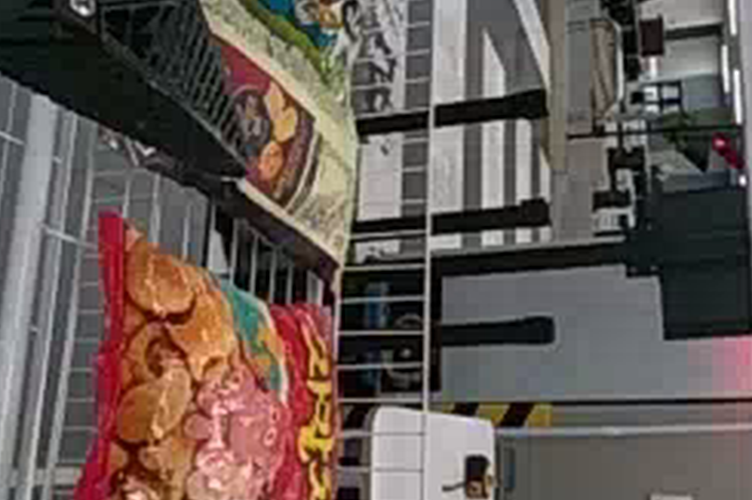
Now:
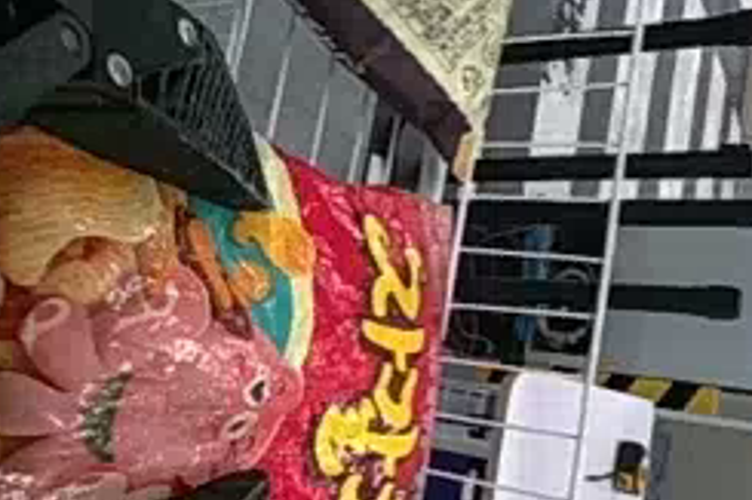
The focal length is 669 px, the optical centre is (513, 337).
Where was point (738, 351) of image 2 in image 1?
[557, 369]
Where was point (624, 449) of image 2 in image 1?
[471, 462]
